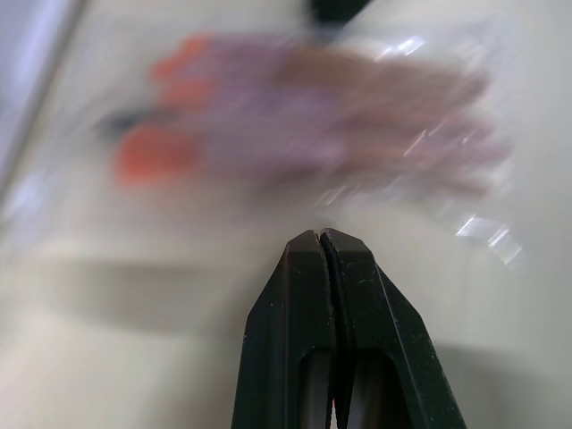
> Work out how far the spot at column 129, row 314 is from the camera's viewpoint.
91mm
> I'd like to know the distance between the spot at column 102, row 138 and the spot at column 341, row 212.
73mm
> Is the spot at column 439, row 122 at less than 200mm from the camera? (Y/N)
Y
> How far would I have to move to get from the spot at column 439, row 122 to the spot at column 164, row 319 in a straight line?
94mm
